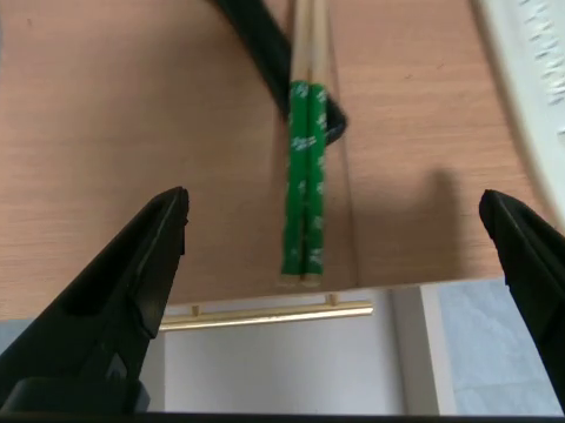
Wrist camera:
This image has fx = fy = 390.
- depth from camera for the chopsticks located at 308,176
A: 8 cm
B: 16 cm
- B
- please estimate depth for the point at 244,284
A: 16 cm
B: 24 cm
- A
- does the black spoon handle located at 268,47 exceed 14 cm in distance from the camera
A: Yes
B: No
- A
- please estimate depth for the white utensil located at 551,106
A: 33 cm
B: 16 cm
- B
- Need to know the nearer one: the point at 173,401 or the point at 60,67.
A: the point at 60,67
B: the point at 173,401
- A
- Is it the case that the point at 221,213 lies farther from the camera than the point at 191,383?
A: No
B: Yes
- A
- Find the distance between the chopsticks located at 308,176 and the white utensil located at 551,106.
A: 7 cm
B: 5 cm
C: 12 cm
- C
- Please tell me the depth of the point at 404,205 as seen from the camera.
A: 16 cm
B: 4 cm
C: 8 cm
- A
